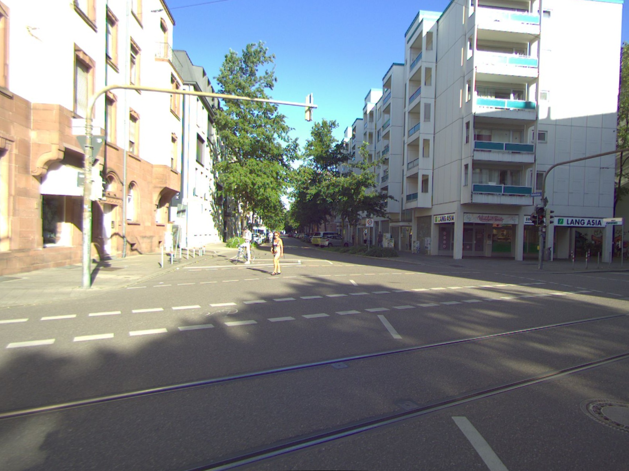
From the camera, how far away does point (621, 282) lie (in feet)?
42.8

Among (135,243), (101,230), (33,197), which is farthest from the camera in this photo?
(135,243)

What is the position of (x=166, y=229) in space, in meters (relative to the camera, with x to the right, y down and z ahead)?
(-10.12, -0.41, 26.88)

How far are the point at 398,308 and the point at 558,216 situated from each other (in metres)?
25.7

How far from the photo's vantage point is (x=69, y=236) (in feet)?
50.0

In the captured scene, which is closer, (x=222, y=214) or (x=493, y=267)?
(x=493, y=267)

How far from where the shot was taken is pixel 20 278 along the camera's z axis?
1071 cm

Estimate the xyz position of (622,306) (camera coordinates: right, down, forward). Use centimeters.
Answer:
(683, 151, 833)

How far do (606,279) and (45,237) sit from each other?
21.2 meters

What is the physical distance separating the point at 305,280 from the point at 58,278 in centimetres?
694

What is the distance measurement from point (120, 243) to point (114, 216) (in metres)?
1.41

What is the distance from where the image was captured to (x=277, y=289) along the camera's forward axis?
9664 mm

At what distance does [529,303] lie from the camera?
331 inches

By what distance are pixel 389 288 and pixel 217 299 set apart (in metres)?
4.45

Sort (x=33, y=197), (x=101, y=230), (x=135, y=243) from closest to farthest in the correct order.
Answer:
1. (x=33, y=197)
2. (x=101, y=230)
3. (x=135, y=243)

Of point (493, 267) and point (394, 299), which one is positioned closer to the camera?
point (394, 299)

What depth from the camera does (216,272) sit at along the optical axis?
13.9 metres

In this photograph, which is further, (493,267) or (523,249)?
(523,249)

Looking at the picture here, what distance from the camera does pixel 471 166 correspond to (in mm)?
27232

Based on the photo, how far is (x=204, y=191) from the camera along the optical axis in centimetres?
4061

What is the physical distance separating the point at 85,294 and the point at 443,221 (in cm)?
2716

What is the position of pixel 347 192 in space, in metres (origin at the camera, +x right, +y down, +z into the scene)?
(2.95, -3.64, 34.52)

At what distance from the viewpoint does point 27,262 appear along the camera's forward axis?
12.7 m
